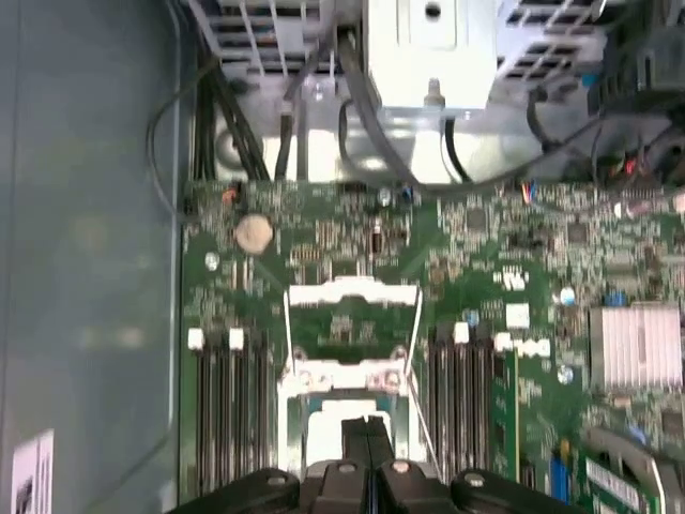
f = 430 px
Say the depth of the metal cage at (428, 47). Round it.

about 16 centimeters

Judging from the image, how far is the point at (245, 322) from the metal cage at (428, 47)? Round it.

about 16 centimeters

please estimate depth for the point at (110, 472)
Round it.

about 16 centimeters

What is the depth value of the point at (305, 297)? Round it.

about 23 centimeters

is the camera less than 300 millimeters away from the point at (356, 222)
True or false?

true

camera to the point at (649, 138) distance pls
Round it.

about 23 centimeters

